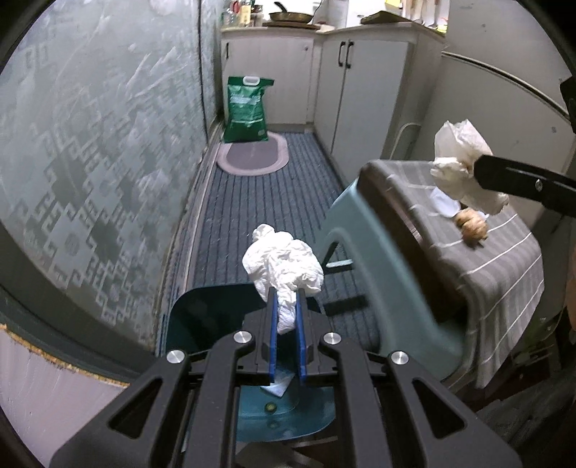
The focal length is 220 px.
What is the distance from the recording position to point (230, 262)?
67.6 cm

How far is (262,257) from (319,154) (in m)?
1.18

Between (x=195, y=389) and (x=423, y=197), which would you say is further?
(x=423, y=197)

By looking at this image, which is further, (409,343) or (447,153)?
(409,343)

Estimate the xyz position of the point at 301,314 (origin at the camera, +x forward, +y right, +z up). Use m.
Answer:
(0.099, 0.008, -0.035)

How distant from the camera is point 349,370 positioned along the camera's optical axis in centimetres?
6.1

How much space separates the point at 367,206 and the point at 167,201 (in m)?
0.49

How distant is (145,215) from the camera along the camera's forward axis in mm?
394

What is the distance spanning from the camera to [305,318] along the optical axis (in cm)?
9.4

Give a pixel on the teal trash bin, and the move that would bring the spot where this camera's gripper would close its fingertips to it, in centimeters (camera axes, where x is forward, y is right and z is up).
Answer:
[216,310], offset (21.8, -11.7, -8.7)

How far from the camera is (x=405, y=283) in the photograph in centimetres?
16.7

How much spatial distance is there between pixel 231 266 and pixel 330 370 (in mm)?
629

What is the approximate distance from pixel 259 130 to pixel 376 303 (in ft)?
4.12

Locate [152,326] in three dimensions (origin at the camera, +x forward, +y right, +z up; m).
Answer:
(0.375, -0.279, -0.184)

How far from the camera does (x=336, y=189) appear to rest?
96.7 cm

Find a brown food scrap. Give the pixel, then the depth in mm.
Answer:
(472, 225), 173 mm

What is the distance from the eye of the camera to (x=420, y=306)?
15.0cm

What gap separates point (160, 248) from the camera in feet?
1.51

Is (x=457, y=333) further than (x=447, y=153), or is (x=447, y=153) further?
(x=457, y=333)

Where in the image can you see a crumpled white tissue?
[284, 266]
